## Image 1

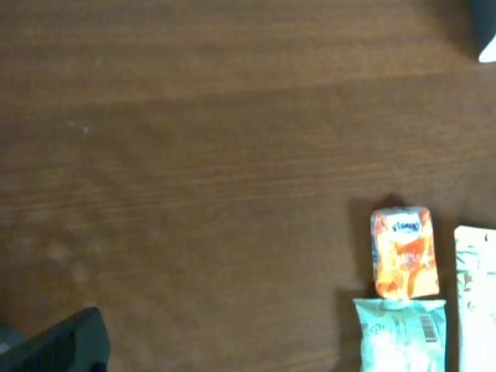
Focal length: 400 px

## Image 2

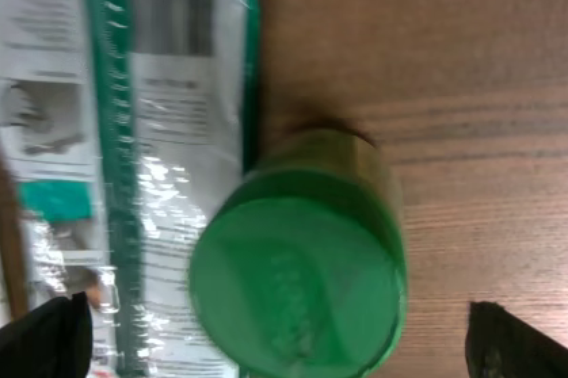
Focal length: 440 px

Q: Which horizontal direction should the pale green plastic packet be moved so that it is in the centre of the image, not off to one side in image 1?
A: Left.
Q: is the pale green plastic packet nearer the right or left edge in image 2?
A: Left.
